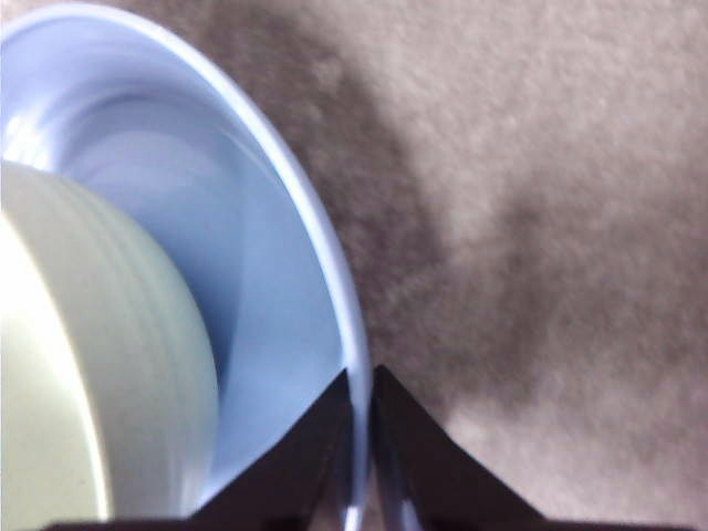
Question: What's the depth to point column 506, row 111? (Unit: centimeters) Digits only.
Answer: 10.8

Question: What's the depth to point column 543, row 476? (Unit: centimeters) Digits only.
Answer: 11.4

Question: What's the depth to point column 458, row 313? (Unit: centimeters) Digits only.
Answer: 11.9

